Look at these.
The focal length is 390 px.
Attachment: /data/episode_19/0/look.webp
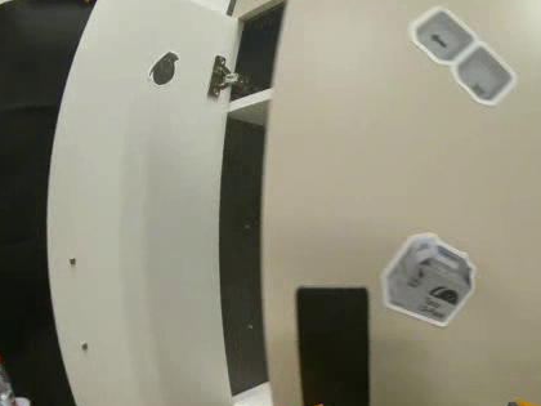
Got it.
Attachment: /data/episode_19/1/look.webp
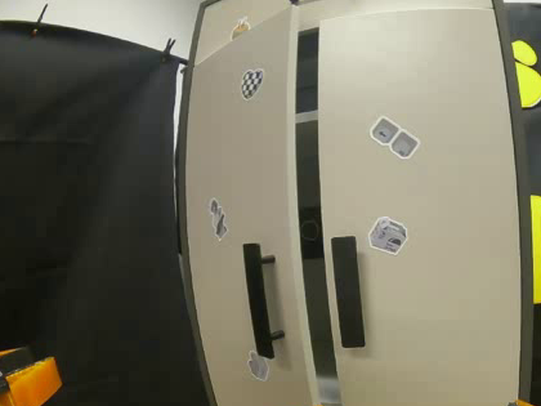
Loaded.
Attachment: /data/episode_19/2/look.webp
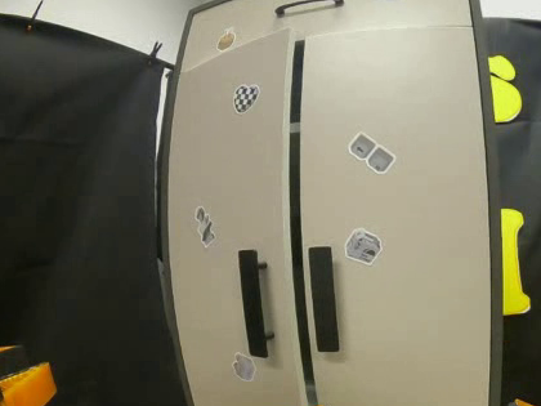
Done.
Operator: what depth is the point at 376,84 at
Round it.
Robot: The point at 376,84 lies at roughly 0.47 m from the camera.
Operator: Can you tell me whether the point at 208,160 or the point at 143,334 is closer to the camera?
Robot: Depth-wise, of the point at 208,160 and the point at 143,334, the nearer is the point at 208,160.
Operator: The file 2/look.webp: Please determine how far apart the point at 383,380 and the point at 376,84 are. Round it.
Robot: The Euclidean distance from the point at 383,380 to the point at 376,84 measures 0.43 m.
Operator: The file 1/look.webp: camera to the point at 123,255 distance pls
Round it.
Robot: The camera is separated from the point at 123,255 by 0.88 m.
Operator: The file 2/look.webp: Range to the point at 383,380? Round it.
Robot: The point at 383,380 lies at roughly 0.42 m from the camera.
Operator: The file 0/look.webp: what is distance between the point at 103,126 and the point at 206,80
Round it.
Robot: The segment joining the point at 103,126 and the point at 206,80 has a length of 0.17 m.
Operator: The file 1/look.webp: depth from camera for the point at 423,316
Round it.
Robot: The point at 423,316 lies at roughly 0.40 m from the camera.
